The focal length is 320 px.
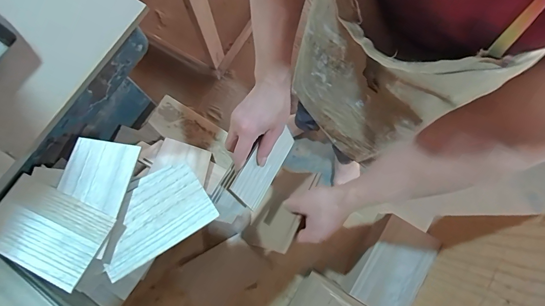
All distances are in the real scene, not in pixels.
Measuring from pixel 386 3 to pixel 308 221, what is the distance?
0.330 metres

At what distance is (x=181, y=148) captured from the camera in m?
0.649

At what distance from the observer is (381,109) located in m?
0.695

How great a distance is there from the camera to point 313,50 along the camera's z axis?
28.44 inches

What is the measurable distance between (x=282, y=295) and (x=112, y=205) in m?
0.364

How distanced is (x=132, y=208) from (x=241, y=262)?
265mm

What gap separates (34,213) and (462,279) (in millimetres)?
597

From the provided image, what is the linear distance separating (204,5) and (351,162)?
0.781 m

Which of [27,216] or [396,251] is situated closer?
[27,216]

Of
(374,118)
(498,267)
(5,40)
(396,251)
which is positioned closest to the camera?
(498,267)

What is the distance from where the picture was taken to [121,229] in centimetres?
43.2

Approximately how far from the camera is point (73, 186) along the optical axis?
445mm

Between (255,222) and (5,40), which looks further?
(255,222)

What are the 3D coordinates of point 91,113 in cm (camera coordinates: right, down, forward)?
(-29.9, -6.6, 52.5)

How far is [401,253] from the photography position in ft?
1.820

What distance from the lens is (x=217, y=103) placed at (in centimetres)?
138.2

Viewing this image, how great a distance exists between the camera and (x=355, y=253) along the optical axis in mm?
602

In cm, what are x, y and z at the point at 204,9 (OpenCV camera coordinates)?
(-22.0, -46.2, 102.6)

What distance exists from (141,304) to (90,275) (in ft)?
0.811

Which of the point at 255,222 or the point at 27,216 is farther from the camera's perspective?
the point at 255,222

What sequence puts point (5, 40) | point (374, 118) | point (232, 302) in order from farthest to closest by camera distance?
point (374, 118) → point (232, 302) → point (5, 40)

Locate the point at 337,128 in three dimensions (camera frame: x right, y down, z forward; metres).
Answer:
(0.183, -0.070, 0.887)

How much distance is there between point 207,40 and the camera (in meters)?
1.130
